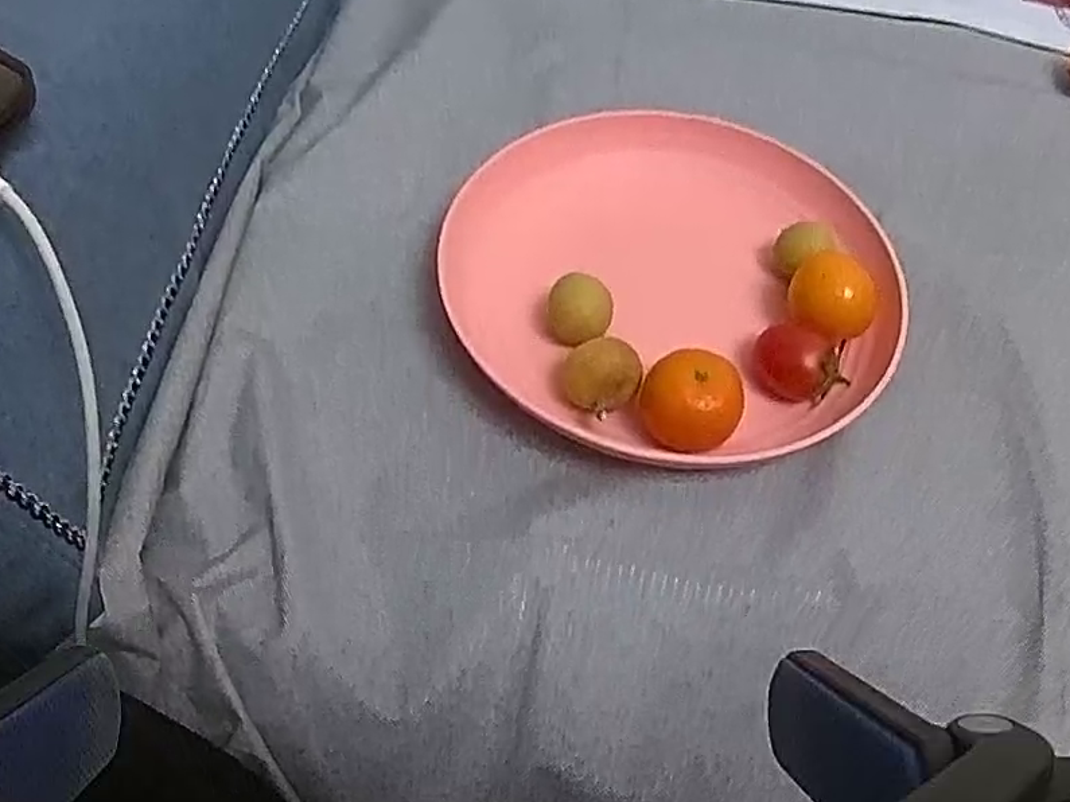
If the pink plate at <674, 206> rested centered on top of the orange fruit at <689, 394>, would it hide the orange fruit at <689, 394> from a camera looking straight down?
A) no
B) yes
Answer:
B) yes
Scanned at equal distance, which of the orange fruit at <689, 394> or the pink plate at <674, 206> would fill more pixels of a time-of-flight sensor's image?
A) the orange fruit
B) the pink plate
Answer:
B) the pink plate
